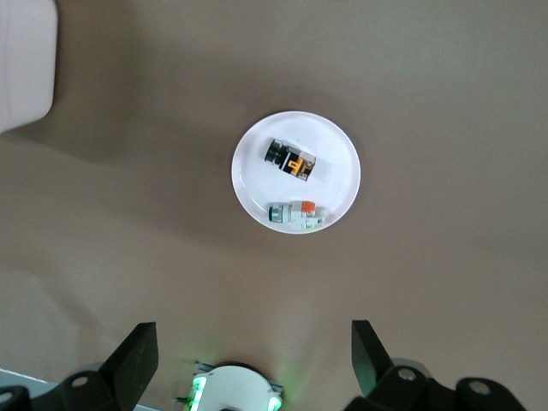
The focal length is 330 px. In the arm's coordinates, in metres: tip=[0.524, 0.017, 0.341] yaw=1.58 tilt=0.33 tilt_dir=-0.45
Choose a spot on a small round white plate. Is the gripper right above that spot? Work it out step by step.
Small round white plate: at (261, 184)
Going straight down, the gripper lands at: (300, 159)
Offset right in the picture ≈ -0.059 m
Offset up in the picture ≈ -0.047 m
Picture right, in the arm's axes = (cos(yaw), sin(yaw)) = (cos(1.58), sin(1.58)) = (-0.009, 1.000)
Picture up, in the arm's axes = (-sin(yaw), cos(yaw)) = (-1.000, -0.009)
Move = offset right × picture right + offset up × picture up = -0.059 × (-0.009, 1.000) + (-0.047) × (-1.000, -0.009) = (0.048, -0.059) m
New position = tip + move = (0.524, 0.017) + (0.048, -0.059) = (0.572, -0.042) m
Distance to move = √(0.048² + (-0.059)²) = 0.076 m
Lined up (within 0.02 m)? 0.076 ≥ 0.02, so no
